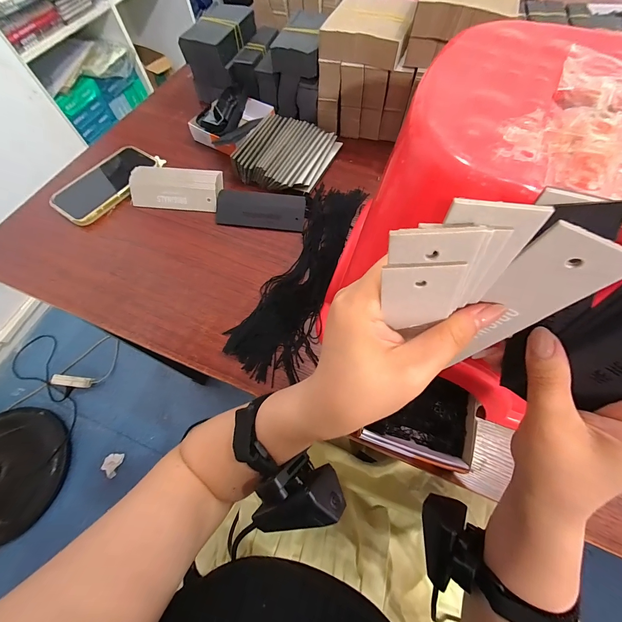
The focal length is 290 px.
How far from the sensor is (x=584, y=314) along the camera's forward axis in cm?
14.3

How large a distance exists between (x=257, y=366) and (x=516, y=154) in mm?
278

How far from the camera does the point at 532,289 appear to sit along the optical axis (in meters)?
0.124

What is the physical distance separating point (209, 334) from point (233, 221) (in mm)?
176

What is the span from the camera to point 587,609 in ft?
2.514

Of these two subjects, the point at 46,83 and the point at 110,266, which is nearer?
the point at 110,266

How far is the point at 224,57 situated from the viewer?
0.482 m

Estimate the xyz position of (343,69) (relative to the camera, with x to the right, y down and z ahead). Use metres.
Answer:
(0.046, -0.347, 0.418)

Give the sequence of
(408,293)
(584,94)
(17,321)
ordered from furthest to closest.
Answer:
1. (17,321)
2. (584,94)
3. (408,293)

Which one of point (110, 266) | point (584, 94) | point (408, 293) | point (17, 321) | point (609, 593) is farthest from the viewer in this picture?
point (17, 321)

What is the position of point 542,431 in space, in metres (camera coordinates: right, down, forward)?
(0.121, 0.063, 0.152)

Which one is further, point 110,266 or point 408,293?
point 110,266

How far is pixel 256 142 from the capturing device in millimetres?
438

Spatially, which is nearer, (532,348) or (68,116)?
(532,348)

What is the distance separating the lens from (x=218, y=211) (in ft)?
1.372

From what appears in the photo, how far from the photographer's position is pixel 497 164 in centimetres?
14.5

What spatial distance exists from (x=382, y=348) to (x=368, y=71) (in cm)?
45.1

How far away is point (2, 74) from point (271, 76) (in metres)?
1.005

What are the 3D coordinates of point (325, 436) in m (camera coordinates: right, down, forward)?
(0.008, 0.070, 0.163)

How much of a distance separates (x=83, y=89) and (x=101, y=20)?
300 millimetres

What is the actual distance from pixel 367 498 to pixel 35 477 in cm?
107.0

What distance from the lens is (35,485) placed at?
0.903m

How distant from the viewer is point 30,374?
1026 mm
